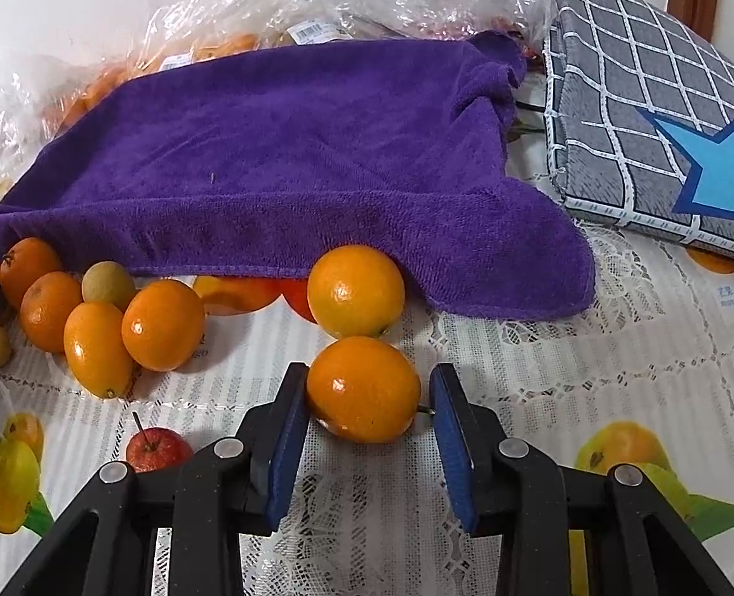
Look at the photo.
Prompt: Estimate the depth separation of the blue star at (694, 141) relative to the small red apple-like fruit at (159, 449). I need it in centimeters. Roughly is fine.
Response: Close to 7 cm.

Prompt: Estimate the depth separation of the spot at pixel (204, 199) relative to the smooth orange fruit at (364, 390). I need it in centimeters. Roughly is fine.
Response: Close to 4 cm.

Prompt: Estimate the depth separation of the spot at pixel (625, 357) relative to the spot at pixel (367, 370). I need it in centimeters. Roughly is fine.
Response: Close to 2 cm.

